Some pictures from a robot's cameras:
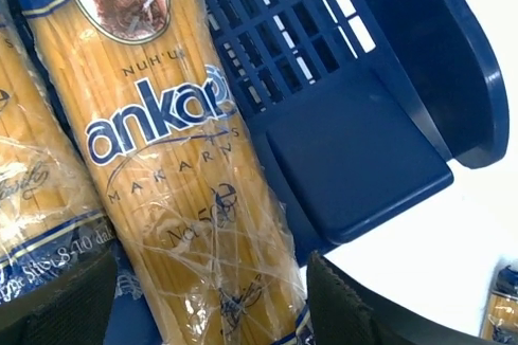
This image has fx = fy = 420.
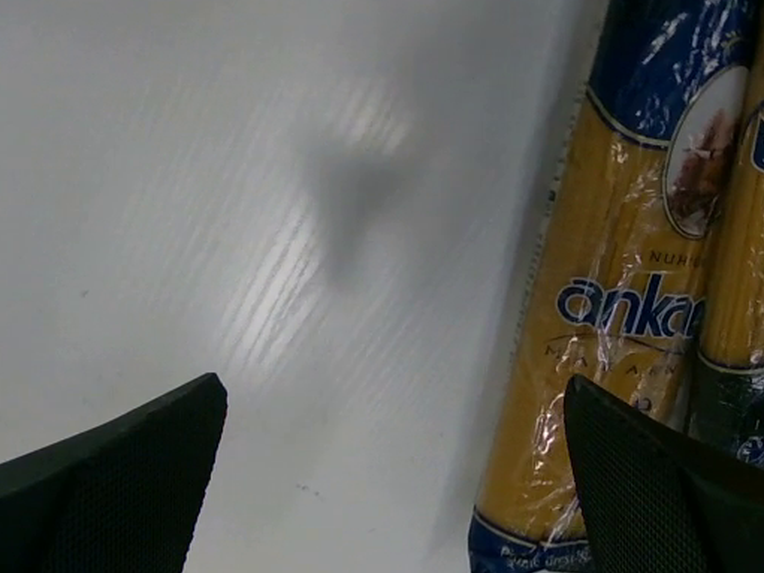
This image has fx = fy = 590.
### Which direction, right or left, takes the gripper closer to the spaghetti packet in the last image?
right

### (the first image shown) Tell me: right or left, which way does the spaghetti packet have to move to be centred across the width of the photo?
right

